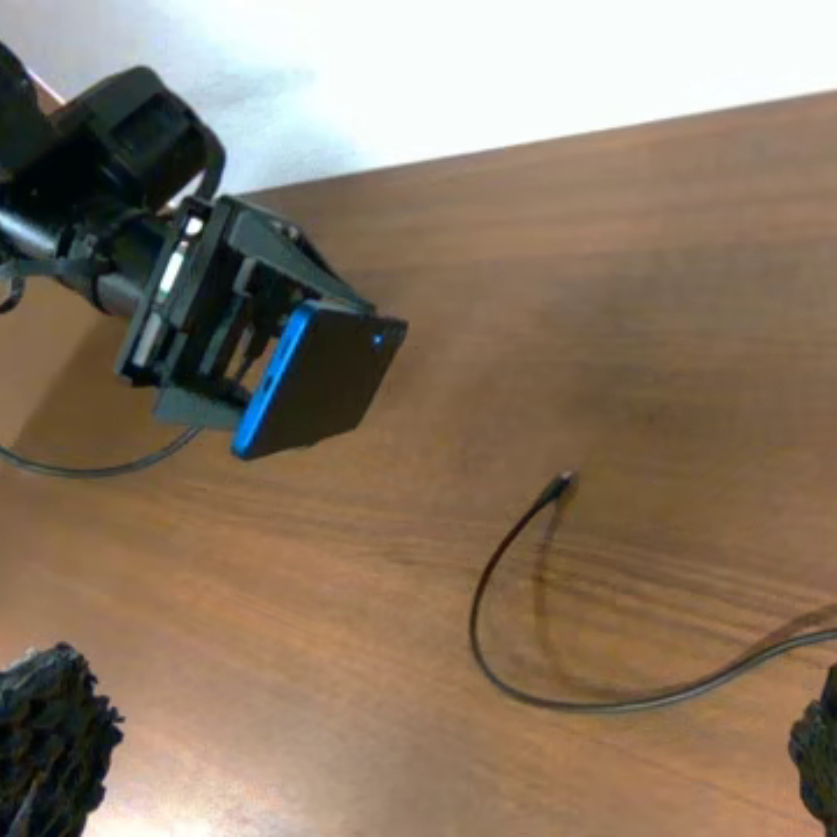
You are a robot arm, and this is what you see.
Q: lateral offset of the phone from the end effector's fingertips.
left 6.1 cm
Going 52 cm along the direction the fingers point: short of the phone still? Return a boolean.
false
